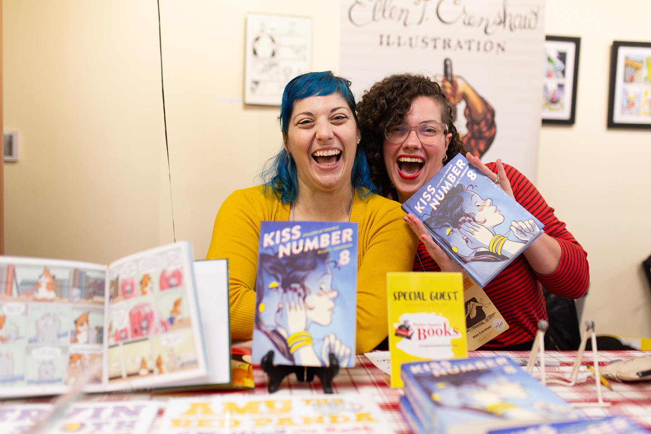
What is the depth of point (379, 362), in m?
0.96
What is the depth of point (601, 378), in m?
0.82
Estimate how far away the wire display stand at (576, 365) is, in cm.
80.8
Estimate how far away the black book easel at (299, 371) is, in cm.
76.7
